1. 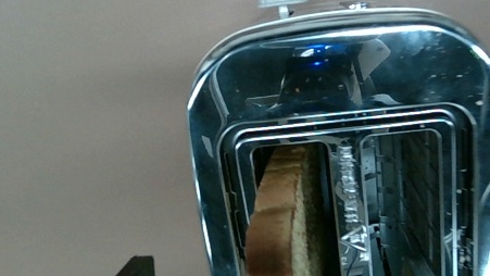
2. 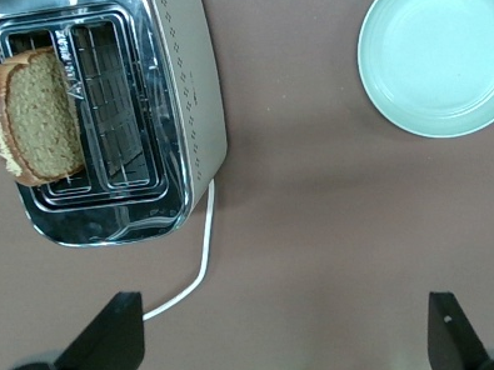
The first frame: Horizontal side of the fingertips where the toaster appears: right
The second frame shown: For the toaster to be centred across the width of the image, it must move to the right.
